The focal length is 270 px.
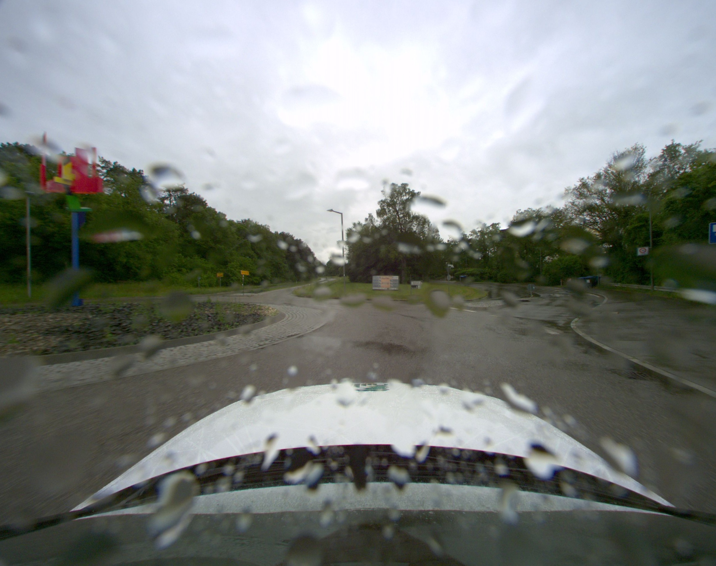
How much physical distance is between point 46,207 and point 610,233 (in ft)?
190

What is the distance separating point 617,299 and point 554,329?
12.7 m

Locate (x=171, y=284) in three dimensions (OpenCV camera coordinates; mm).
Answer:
(-26734, 440, 37407)

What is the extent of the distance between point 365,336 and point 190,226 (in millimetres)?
53996

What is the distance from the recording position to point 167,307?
10435 millimetres

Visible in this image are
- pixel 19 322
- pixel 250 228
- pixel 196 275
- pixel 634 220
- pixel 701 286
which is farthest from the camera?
pixel 250 228

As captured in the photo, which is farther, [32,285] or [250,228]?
[250,228]

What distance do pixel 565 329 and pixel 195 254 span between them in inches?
2238

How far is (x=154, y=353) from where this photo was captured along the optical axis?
5695mm

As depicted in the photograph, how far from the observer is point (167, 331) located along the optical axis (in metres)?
7.30

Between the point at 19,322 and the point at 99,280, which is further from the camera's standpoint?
the point at 99,280

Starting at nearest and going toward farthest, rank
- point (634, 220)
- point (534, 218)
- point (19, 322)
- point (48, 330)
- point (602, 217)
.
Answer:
1. point (48, 330)
2. point (19, 322)
3. point (634, 220)
4. point (602, 217)
5. point (534, 218)

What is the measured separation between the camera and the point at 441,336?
764cm

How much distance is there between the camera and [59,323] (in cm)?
768

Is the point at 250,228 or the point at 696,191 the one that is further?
the point at 250,228

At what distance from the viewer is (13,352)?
5108mm

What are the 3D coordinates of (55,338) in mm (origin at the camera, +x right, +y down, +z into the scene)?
(-7014, 1295, 6106)

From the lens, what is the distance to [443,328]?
29.2 feet

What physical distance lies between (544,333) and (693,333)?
3117 mm

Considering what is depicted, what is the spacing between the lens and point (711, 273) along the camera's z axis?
12.9 metres

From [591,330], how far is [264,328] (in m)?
9.97

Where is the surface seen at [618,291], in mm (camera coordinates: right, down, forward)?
(24042, 916, 25165)

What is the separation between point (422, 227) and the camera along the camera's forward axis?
56246 mm
